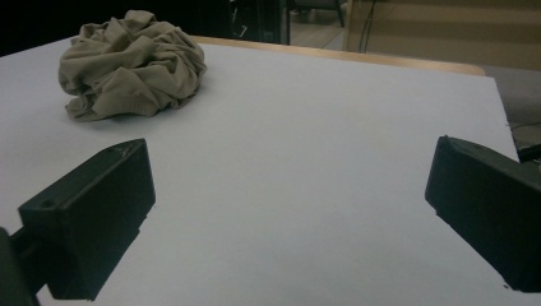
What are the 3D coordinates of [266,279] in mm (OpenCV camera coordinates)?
(-2, 73, 159)

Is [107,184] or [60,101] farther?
[60,101]

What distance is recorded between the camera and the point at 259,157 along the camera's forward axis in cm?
24.9

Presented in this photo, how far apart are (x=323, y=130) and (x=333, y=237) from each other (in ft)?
0.415

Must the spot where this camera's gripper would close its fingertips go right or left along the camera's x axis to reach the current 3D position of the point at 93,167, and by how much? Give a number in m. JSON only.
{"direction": "left", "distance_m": 0.053}

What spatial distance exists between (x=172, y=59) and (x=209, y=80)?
0.089 meters

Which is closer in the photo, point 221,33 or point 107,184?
point 107,184

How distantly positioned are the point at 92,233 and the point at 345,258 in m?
0.143

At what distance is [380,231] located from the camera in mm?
180

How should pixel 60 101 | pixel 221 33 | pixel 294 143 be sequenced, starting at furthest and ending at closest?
pixel 221 33, pixel 60 101, pixel 294 143

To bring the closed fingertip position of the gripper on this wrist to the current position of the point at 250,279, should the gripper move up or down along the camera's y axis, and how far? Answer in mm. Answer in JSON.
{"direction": "down", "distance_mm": 67}

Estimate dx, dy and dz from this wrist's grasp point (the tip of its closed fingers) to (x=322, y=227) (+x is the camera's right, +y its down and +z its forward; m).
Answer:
(0.026, 0.043, 0.072)

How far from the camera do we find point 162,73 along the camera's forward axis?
0.290 m

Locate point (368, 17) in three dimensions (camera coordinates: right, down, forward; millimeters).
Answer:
(511, -707, 1437)

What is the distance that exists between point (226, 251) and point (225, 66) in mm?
331

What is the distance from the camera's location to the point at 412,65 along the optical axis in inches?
17.82

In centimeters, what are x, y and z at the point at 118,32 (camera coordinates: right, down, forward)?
(-16.7, -13.3, 30.3)

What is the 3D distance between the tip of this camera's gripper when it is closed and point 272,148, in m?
0.147

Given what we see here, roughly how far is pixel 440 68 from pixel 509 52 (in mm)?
1219

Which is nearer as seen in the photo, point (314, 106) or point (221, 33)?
point (314, 106)

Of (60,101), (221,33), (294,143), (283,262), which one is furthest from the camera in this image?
(221,33)

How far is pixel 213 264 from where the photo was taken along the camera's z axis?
0.168 metres

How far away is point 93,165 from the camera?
0.071m

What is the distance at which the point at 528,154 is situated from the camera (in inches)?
43.73

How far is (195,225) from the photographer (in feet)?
0.634

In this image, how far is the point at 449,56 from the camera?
1.381 m

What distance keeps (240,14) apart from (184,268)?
186.1 cm
